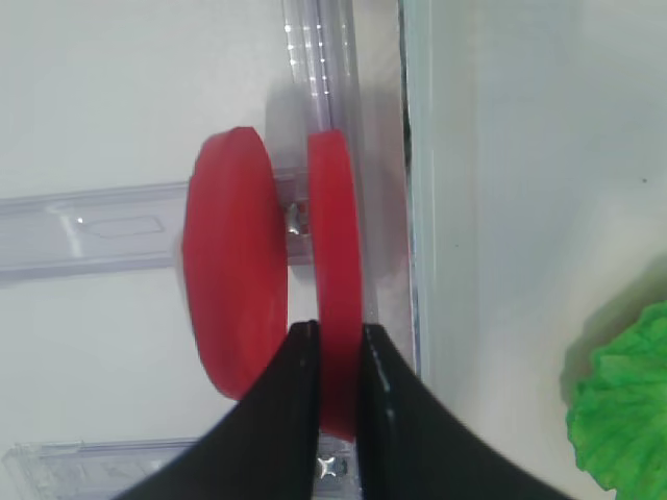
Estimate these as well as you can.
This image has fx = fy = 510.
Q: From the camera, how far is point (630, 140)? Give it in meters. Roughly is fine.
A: Roughly 0.18 meters.
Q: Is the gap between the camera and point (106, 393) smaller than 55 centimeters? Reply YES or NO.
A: YES
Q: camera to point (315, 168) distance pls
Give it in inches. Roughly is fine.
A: Around 5 inches.
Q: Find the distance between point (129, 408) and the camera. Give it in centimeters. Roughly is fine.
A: About 24 centimeters.
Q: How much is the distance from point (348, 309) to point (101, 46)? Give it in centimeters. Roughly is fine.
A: approx 13 centimeters
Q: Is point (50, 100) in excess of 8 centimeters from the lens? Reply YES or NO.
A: YES
